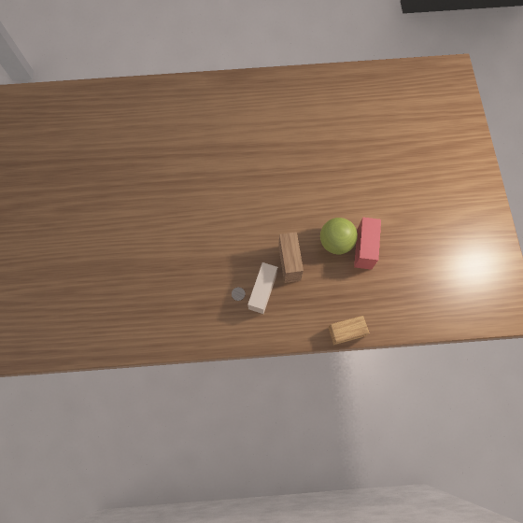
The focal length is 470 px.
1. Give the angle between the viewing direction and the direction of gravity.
around 19°
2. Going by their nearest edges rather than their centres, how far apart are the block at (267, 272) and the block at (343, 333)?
around 11.6 cm
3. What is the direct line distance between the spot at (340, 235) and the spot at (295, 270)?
around 10.1 cm
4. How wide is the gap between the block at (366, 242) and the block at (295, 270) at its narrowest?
around 10.1 cm
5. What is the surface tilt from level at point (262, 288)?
around 0°
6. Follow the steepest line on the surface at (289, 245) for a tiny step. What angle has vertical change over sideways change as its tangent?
around 0°
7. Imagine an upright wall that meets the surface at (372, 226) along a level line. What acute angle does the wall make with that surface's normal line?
around 0°
